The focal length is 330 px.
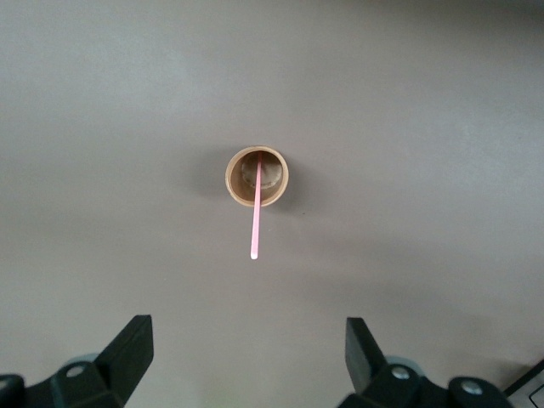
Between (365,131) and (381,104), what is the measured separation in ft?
0.155

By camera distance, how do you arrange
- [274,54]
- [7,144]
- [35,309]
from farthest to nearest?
[35,309] > [7,144] > [274,54]

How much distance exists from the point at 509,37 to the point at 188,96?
51.0 centimetres

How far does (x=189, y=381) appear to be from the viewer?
0.631m

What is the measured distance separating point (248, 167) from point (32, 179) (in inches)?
14.77

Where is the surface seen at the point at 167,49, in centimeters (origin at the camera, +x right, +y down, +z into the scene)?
(-16.8, -24.7, 51.8)

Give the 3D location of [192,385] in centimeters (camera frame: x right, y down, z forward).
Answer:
(-15.8, 34.9, 63.3)

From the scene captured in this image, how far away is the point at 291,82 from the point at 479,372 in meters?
0.633

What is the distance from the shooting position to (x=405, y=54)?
512mm

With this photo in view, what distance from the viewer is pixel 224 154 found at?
0.548 metres

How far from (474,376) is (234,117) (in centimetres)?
65.0

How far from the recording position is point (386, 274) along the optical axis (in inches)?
22.90

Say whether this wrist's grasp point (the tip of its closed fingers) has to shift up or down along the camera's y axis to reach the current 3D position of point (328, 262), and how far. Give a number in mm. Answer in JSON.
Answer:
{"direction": "down", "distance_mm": 40}

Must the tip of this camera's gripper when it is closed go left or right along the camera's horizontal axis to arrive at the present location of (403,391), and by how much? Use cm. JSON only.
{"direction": "right", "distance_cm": 4.9}

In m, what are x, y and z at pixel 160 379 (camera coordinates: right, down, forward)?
(-0.221, 0.338, 0.632)

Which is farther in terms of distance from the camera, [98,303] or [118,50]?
[98,303]

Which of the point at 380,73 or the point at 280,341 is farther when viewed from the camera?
the point at 280,341

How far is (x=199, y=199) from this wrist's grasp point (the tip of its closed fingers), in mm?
422

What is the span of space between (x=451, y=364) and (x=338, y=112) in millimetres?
511

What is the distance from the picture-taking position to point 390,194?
0.554m

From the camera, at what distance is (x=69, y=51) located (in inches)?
20.52

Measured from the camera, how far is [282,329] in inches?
23.85

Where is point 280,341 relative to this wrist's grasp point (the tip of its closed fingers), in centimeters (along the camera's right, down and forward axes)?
(2.2, 19.4, 44.7)

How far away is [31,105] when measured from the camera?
0.538m

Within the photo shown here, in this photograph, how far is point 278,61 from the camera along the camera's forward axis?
518mm

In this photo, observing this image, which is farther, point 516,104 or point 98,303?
point 98,303

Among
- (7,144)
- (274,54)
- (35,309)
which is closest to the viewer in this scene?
(274,54)
